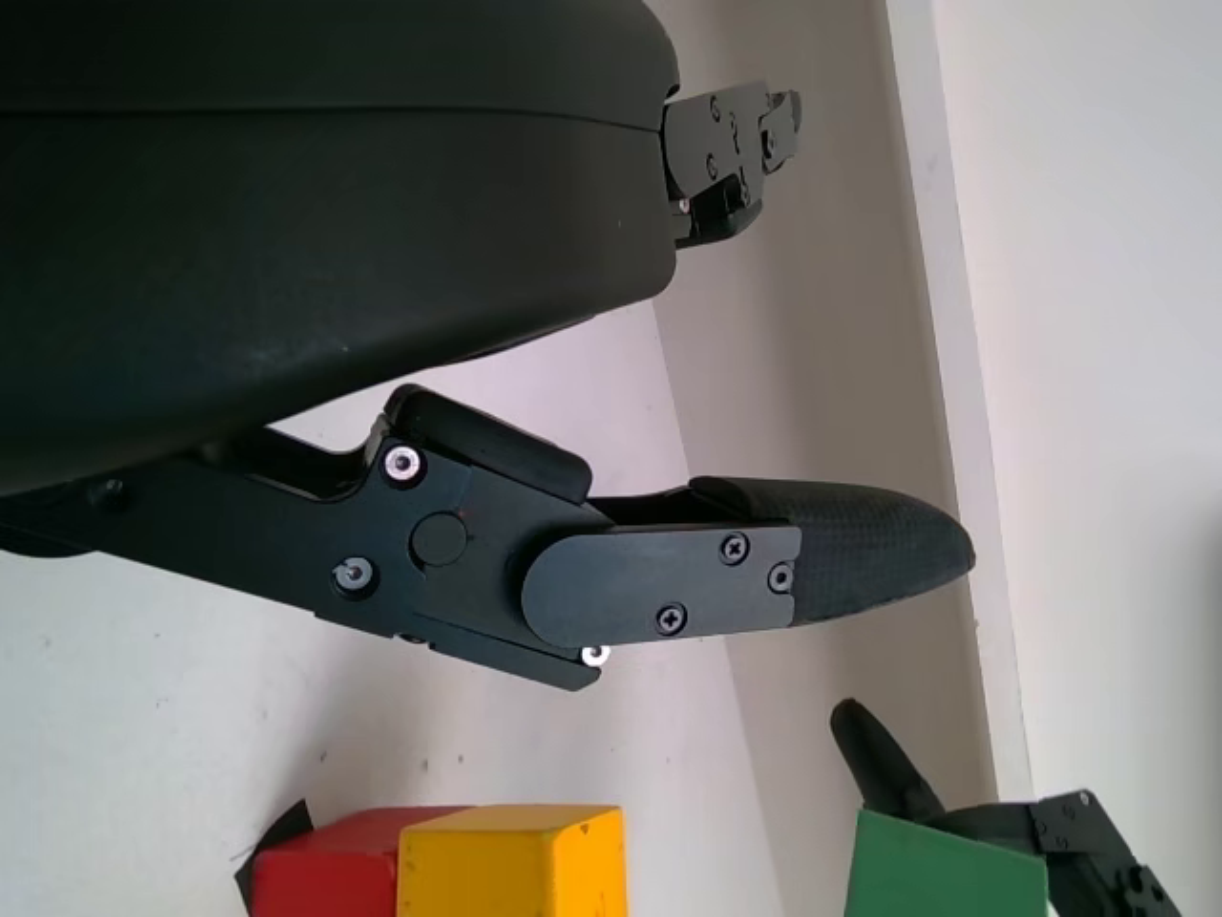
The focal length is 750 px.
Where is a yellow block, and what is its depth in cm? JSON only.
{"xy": [493, 860], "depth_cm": 16.7}
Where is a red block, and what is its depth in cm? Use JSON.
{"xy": [337, 870], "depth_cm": 17.8}
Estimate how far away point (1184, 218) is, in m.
0.409
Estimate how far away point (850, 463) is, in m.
0.495
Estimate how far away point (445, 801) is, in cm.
26.1
